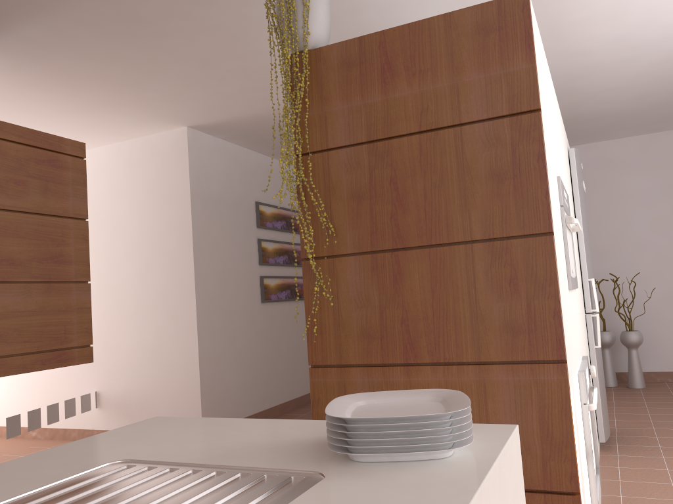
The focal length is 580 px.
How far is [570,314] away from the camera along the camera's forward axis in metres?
2.21

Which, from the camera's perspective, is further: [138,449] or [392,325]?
[392,325]

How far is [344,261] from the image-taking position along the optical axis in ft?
6.98

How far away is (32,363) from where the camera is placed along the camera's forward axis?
279 cm

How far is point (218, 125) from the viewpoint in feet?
15.3

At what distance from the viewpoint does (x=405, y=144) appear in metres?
2.05

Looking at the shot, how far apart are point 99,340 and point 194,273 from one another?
3.71 feet

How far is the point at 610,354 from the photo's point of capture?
18.9ft

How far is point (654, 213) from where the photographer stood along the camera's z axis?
5.88 metres

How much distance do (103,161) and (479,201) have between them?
3980mm

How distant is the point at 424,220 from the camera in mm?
2009

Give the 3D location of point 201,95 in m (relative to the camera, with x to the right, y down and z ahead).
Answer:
(-0.92, -1.07, 3.99)

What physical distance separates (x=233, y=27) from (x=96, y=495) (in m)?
2.72

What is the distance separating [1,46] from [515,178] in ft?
9.09

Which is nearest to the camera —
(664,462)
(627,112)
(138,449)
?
(138,449)

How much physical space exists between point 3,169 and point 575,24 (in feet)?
10.2

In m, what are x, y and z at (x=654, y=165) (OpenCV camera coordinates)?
(3.22, -0.88, 5.90)

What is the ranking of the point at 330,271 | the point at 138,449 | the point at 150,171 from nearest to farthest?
1. the point at 138,449
2. the point at 330,271
3. the point at 150,171

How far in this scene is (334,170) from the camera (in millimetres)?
2163

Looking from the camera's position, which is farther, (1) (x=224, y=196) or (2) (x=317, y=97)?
(1) (x=224, y=196)

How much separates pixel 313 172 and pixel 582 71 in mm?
2743

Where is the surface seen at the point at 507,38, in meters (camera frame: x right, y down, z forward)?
(0.56, -0.70, 1.92)

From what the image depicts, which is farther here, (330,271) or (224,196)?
(224,196)
